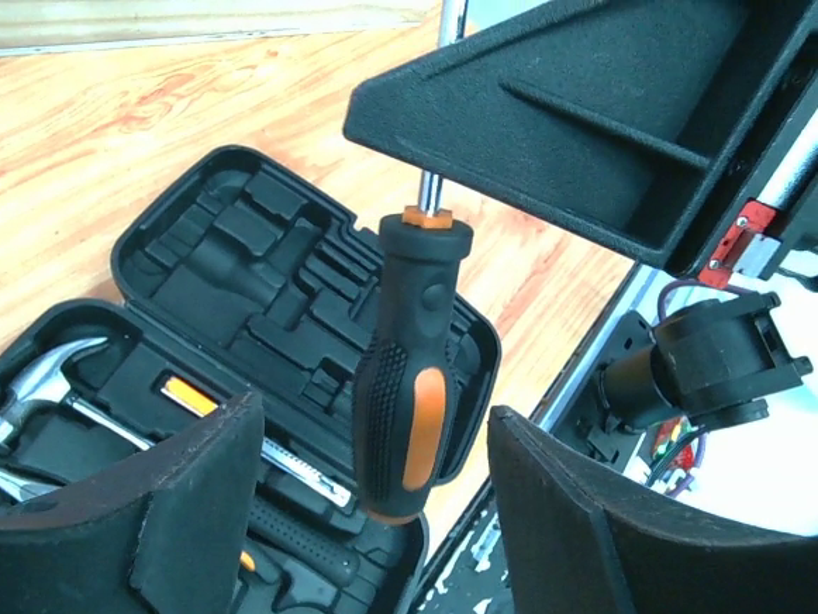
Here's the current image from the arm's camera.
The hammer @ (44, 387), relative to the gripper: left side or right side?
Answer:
Left
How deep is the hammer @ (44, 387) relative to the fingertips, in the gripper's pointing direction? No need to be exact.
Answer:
~8 cm
